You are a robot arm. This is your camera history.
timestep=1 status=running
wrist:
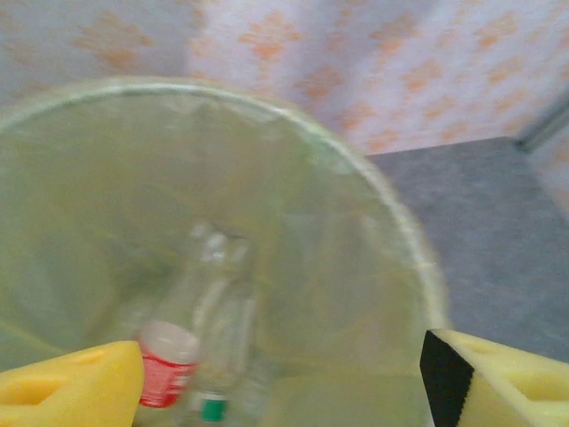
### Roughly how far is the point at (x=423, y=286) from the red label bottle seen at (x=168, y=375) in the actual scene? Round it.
25 centimeters

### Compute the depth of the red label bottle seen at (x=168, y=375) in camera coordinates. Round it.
33 centimeters

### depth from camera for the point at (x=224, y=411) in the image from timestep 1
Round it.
37 centimeters

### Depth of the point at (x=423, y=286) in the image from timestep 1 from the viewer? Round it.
19 centimeters

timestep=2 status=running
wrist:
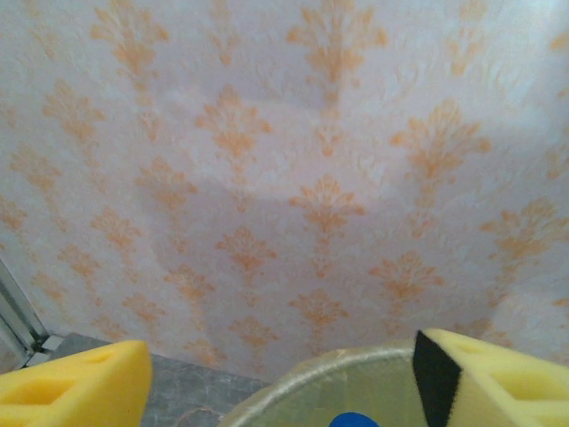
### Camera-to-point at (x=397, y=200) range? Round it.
27 centimeters

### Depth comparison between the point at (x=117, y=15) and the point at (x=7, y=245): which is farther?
The point at (x=7, y=245)

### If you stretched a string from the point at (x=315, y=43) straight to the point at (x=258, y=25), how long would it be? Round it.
4 centimeters

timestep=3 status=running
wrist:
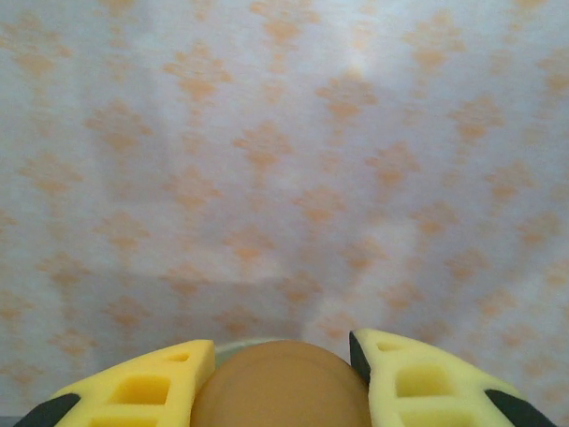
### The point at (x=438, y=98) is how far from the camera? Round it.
37 centimeters

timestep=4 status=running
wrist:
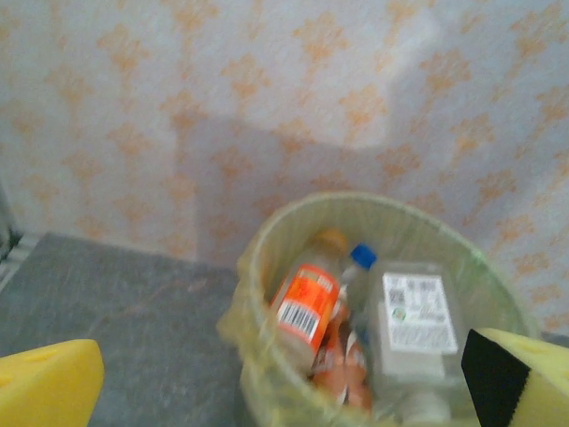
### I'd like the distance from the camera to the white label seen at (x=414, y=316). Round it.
36 centimeters

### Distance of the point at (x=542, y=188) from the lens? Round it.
50 centimeters

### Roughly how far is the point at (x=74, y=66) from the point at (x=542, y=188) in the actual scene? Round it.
62 centimeters

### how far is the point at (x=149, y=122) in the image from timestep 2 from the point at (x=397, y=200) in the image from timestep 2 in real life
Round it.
20 centimeters

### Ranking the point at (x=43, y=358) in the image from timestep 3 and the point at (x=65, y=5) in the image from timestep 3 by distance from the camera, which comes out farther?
The point at (x=43, y=358) in the image from timestep 3

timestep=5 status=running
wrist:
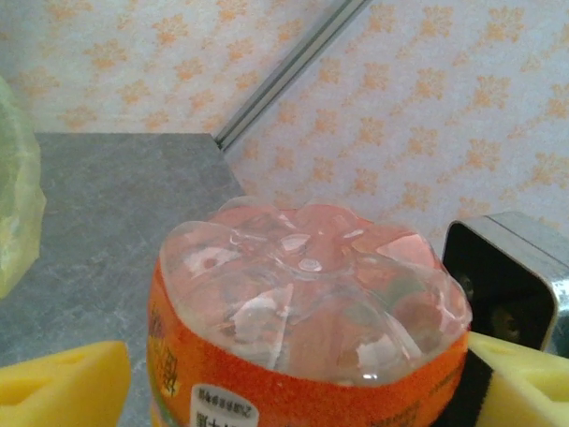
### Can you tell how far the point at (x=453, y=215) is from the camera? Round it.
62 centimeters

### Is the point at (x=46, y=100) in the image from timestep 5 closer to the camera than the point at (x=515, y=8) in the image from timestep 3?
No

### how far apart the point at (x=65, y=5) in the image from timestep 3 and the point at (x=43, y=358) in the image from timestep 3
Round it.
44 centimeters

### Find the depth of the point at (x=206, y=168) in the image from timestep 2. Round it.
30 centimeters

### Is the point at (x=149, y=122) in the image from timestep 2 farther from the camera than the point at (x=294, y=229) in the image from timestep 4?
No

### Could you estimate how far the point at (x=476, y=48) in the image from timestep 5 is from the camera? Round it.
56 centimeters

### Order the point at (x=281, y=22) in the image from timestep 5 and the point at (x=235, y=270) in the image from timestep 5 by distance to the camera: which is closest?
The point at (x=235, y=270) in the image from timestep 5

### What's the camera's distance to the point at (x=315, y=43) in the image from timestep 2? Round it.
22 centimeters

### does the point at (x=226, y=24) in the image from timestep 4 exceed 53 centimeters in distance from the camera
No

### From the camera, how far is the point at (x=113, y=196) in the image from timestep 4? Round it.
56 centimeters

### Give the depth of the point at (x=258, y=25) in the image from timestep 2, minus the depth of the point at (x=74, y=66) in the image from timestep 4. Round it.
-20 centimeters

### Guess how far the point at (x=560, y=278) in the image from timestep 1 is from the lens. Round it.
57 centimeters

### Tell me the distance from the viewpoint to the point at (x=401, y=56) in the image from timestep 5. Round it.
62 centimeters

